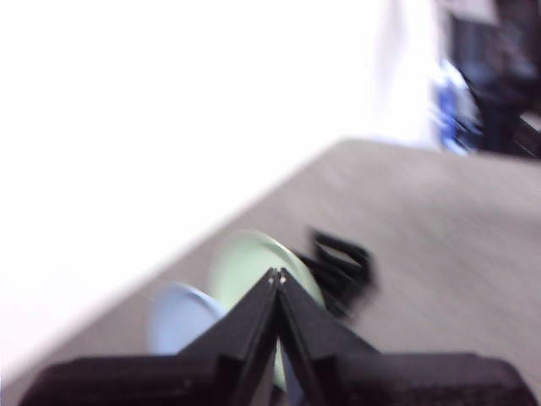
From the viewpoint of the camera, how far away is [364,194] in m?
0.857

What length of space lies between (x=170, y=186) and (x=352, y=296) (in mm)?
442

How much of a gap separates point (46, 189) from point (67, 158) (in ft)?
0.202

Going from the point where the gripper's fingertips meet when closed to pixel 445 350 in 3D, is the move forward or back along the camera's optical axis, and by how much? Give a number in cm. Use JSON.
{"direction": "forward", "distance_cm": 38.5}

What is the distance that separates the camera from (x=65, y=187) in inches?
26.25

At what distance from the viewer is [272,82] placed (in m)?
0.956

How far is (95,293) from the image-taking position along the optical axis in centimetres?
75.0

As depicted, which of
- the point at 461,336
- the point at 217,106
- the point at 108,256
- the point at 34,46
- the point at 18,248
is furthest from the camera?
the point at 217,106

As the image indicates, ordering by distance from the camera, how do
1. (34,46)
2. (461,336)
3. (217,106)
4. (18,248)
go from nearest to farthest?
(461,336) → (34,46) → (18,248) → (217,106)

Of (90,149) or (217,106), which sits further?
(217,106)

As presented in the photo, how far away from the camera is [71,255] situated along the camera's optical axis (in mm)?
700

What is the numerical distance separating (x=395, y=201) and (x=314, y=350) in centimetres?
77.5

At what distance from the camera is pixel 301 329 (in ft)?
0.291

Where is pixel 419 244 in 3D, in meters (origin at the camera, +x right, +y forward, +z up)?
(0.257, 0.694, -0.074)

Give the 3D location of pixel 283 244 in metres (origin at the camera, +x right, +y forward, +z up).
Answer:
(0.013, 0.776, -0.083)

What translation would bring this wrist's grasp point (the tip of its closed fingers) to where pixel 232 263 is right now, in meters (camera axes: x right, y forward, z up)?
(-0.067, 0.442, -0.063)

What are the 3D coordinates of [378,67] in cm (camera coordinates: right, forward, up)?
(33.2, 126.5, 44.9)

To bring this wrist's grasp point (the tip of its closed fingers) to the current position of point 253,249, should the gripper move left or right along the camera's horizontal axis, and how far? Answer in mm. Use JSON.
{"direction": "left", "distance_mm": 35}

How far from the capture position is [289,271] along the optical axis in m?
0.509

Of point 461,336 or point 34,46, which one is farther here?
point 34,46

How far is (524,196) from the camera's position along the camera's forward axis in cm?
74.2

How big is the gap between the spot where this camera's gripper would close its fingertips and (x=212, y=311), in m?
0.321

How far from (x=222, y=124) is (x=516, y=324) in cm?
66.8

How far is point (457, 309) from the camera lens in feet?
1.853

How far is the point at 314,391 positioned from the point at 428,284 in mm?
599

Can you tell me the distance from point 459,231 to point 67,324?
0.743m

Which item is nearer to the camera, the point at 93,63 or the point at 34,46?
the point at 34,46
